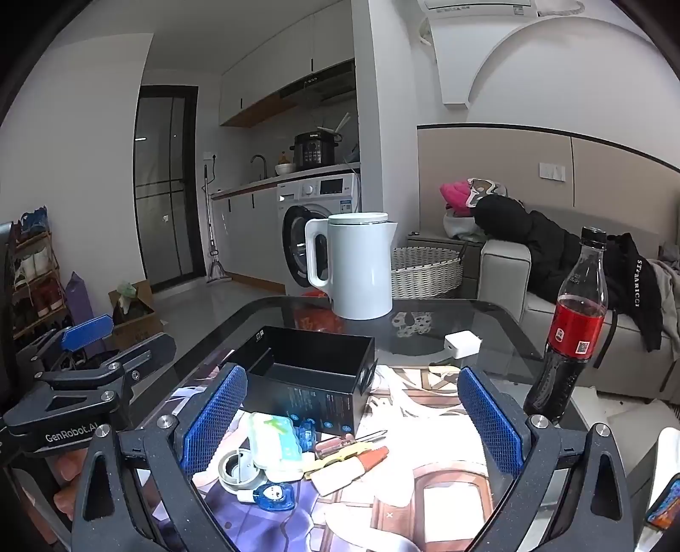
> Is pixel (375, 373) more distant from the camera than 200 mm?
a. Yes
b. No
a.
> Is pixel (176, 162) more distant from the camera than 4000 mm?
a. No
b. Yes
a.
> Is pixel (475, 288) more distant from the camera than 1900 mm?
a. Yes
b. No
b.
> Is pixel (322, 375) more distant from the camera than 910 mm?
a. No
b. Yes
a.
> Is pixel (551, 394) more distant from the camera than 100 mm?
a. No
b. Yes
b.
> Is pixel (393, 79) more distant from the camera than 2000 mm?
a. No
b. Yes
a.
